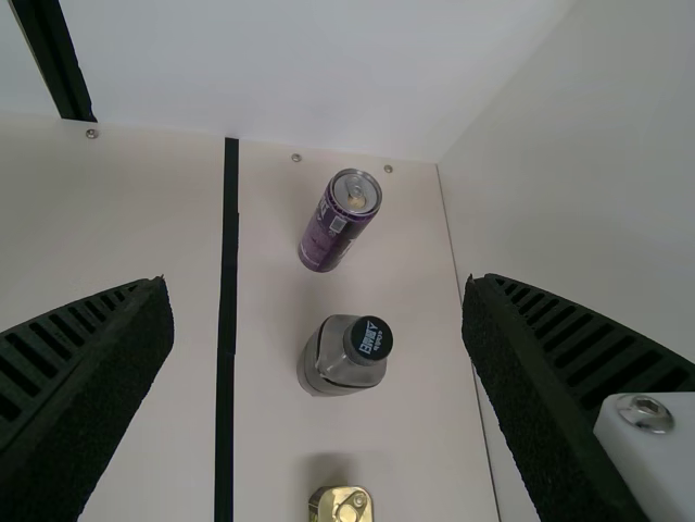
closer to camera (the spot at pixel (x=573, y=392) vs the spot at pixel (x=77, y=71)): the spot at pixel (x=573, y=392)
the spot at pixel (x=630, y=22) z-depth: 38 centimeters
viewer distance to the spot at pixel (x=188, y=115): 54 centimeters
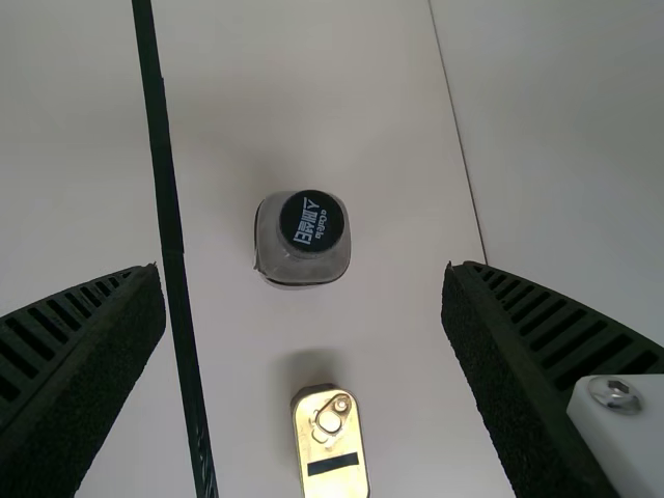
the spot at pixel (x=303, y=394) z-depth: 35 centimeters
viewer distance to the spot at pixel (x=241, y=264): 39 centimeters
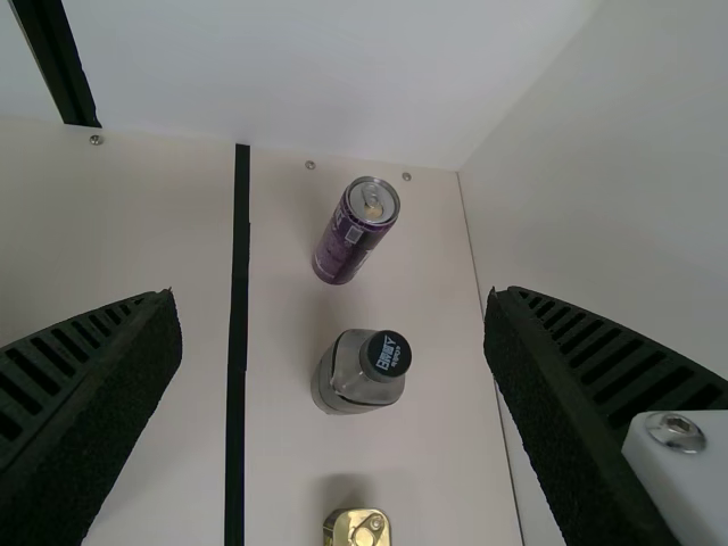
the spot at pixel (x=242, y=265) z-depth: 52 centimeters
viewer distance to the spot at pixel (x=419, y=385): 53 centimeters
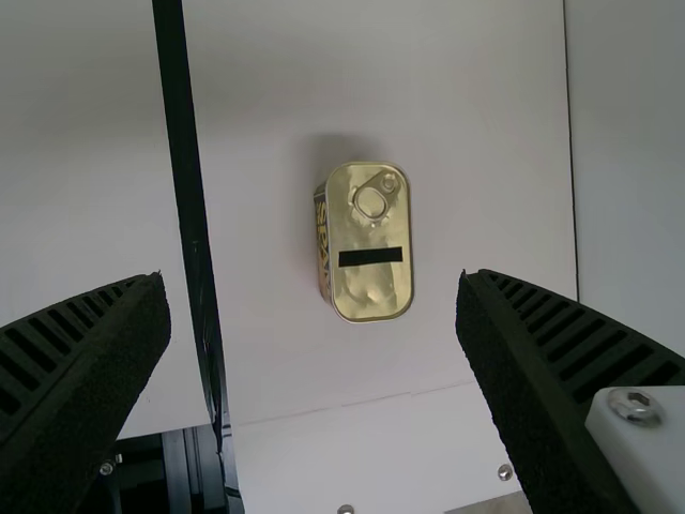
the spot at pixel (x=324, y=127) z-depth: 30 centimeters
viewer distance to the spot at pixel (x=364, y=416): 32 centimeters
